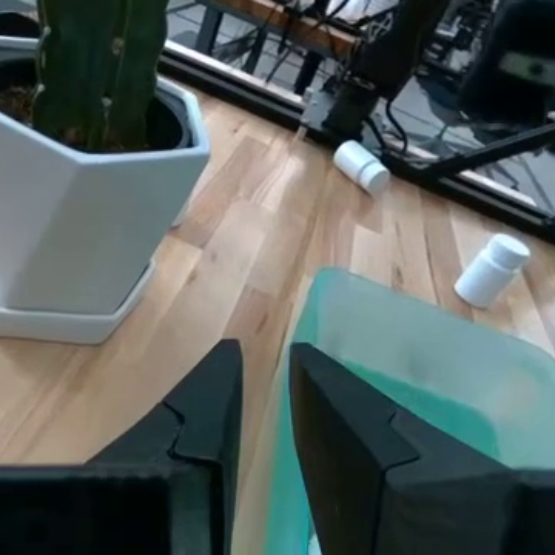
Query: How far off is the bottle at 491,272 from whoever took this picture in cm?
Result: 48.0 centimetres
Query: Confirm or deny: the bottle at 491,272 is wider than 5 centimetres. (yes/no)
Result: no
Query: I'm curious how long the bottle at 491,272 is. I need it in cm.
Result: 7.6 centimetres
